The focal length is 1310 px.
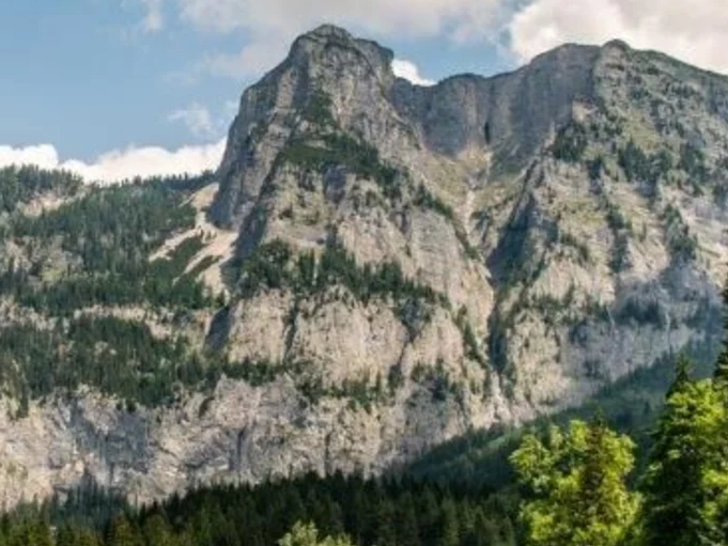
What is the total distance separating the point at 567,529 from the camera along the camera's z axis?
182 ft

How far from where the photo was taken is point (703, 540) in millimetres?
42529

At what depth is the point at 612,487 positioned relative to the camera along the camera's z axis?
54.7m

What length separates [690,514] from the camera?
43.4m

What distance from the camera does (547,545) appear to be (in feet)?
185

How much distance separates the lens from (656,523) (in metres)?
44.9

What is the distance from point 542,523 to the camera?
57.3 meters

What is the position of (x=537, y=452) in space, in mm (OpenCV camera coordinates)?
(7973, 8553, 65295)

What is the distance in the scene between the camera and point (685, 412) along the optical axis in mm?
43618

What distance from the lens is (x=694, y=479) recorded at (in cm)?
4314
